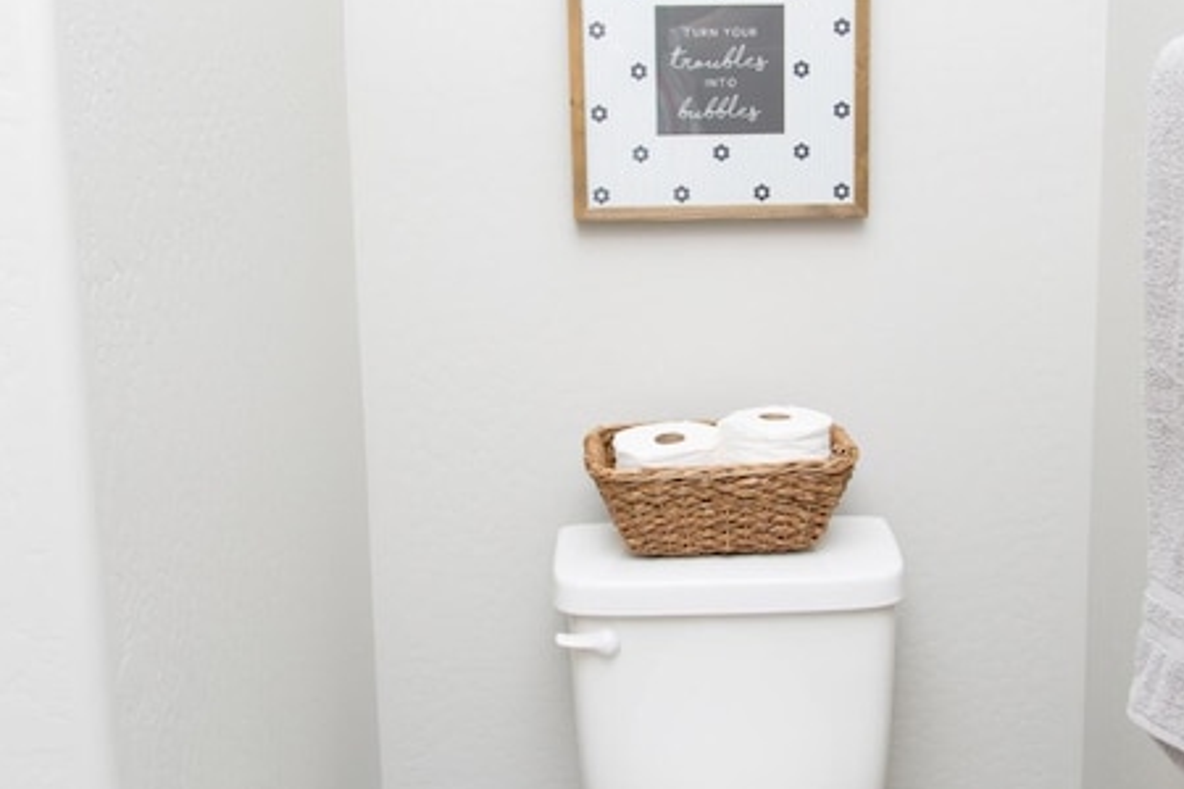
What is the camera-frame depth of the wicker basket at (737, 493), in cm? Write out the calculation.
Edges: (584, 467), (856, 467)
Physical size across the line of sight ≈ 30.3 cm
Size in the image = 856 - 584 = 272 px
Focal length ≈ 1400 px
Distance = focal length * physical size / size in the image = 1400 * 30.3 / 272 = 156.0 cm
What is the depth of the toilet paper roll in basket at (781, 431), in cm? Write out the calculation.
Edges: (718, 433), (831, 433)
Physical size across the line of sight ≈ 13.0 cm
Size in the image = 831 - 718 = 113 px
Distance = focal length * physical size / size in the image = 1400 * 13.0 / 113 = 161.1 cm
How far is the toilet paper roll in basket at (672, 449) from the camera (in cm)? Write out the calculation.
Edges: (612, 449), (719, 442)
Physical size across the line of sight ≈ 12.2 cm
Size in the image = sqrt((719 - 612)^2 + (449 - 442)^2) = 107 px
Distance = focal length * physical size / size in the image = 1400 * 12.2 / 107 = 159.6 cm
